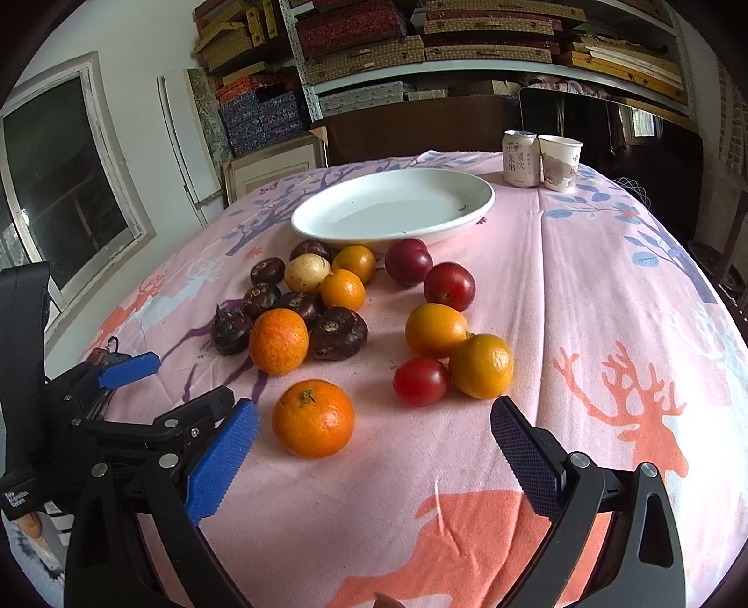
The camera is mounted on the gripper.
Q1. Is the cherry tomato @ (421,380) small enough across to fit between gripper fingers set to 7 cm? (yes/no)
A1. yes

Q2. Going by the photo, to move the paper cup to where the white plate @ (375,210) is, would you go right or left?
A2. left

Q3. To get to the paper cup, must the smooth orange citrus fruit @ (312,416) move right or left in the picture?
A3. right

Q4. Does moving the cherry tomato @ (421,380) to where the white plate @ (375,210) is mean moving it farther from the camera or closer to the camera?
A4. farther

Q5. Taking the paper cup as reference, does the cherry tomato @ (421,380) lie to the right or left of it in the picture?
A5. left

Q6. The paper cup stays put; to reach it, must the smooth orange citrus fruit @ (312,416) move farther from the camera or closer to it?
A6. farther

Q7. Toward the white plate @ (375,210), does the cherry tomato @ (421,380) need to move up or down in the image?
A7. up

Q8. Is the cherry tomato @ (421,380) located up or down from the paper cup, as seen in the picture?
A8. down

